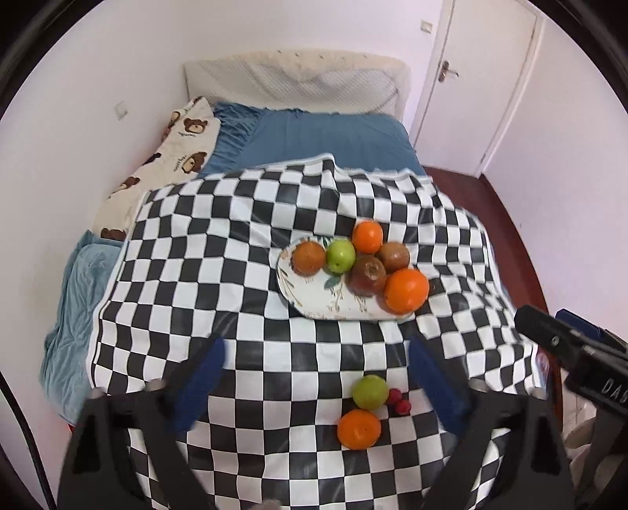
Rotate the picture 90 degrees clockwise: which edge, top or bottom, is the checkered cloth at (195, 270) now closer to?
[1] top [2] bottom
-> 1
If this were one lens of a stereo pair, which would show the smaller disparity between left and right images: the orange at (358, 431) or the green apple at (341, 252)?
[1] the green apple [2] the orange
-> 1
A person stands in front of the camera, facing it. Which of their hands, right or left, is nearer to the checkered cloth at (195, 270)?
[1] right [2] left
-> 1
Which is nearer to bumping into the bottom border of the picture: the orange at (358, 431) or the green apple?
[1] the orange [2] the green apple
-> 1
